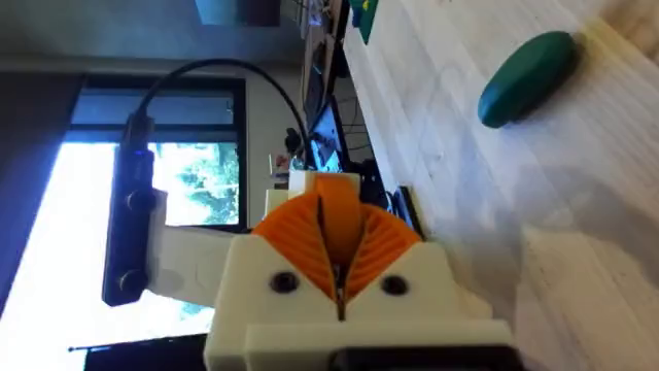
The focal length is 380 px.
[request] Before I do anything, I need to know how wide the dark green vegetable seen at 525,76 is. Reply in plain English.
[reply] In reality, the dark green vegetable seen at 525,76 is 4.0 cm wide.
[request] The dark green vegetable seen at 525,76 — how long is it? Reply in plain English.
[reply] Lengthwise, the dark green vegetable seen at 525,76 comes in at around 8.3 cm.
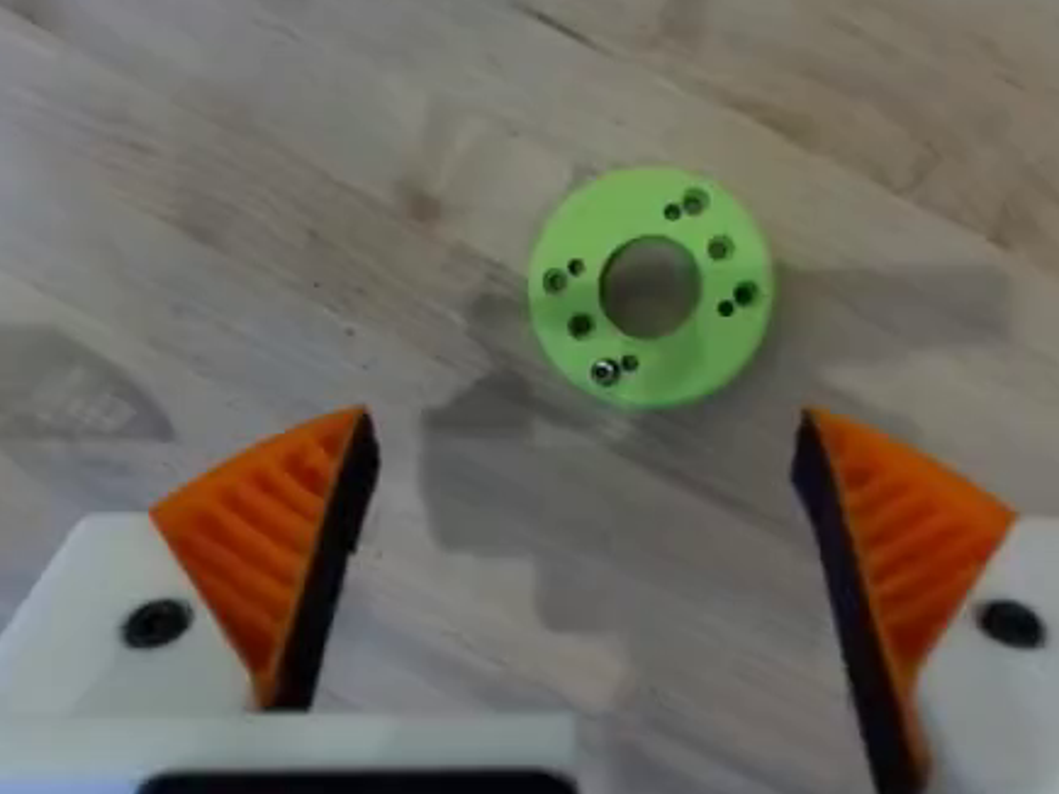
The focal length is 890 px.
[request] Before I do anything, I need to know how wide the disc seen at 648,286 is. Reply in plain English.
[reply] In reality, the disc seen at 648,286 is 9.0 cm wide.
